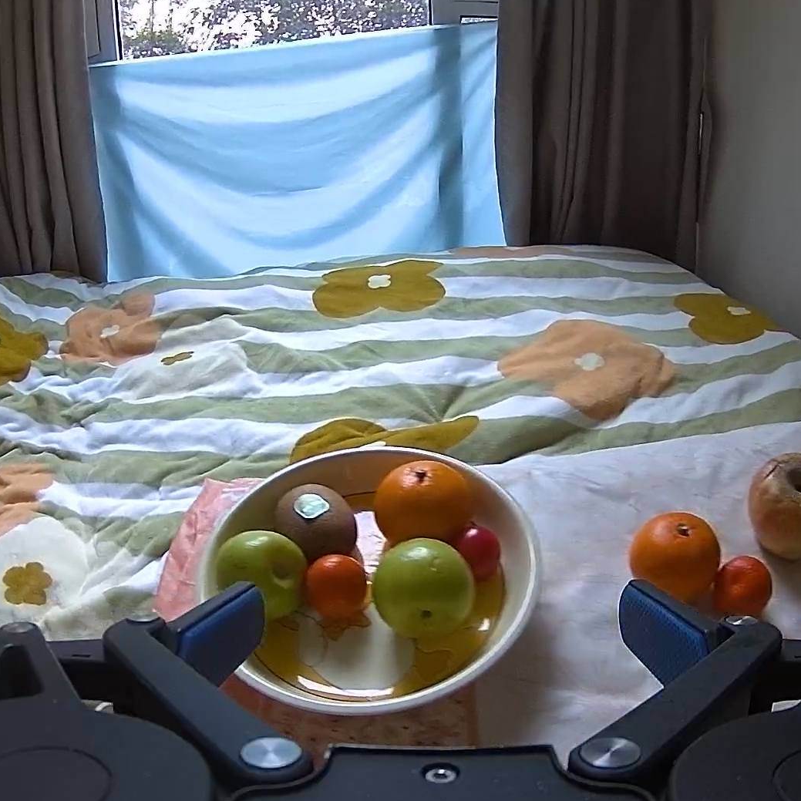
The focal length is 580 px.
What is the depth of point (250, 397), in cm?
87.8
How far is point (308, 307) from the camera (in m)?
1.08
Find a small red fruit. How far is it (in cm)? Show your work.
Position in the image: (476, 546)
Endpoints: (466, 528), (495, 572)
Apparent span = sqrt((495 - 466)^2 + (572 - 528)^2) = 53 px
Real span ≈ 3.1 cm
Distance from the camera = focal length * real span / apparent span = 580 * 3.1 / 53 = 33.9 cm
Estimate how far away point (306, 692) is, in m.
0.28
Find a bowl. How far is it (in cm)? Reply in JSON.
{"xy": [351, 472], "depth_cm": 39.8}
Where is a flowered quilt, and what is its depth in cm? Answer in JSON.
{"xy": [30, 434], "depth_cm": 80.7}
